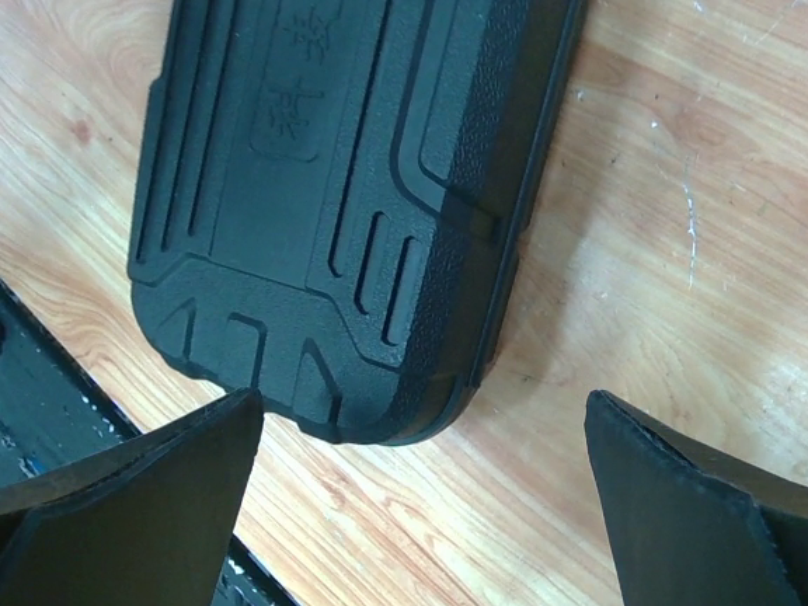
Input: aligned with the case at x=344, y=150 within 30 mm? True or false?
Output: False
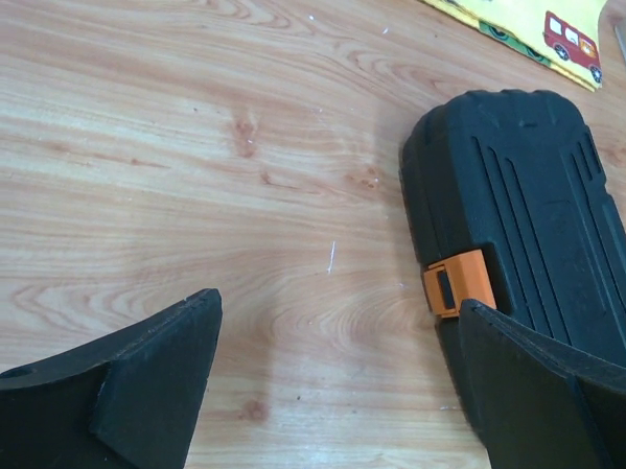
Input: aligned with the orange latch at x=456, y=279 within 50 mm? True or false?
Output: False
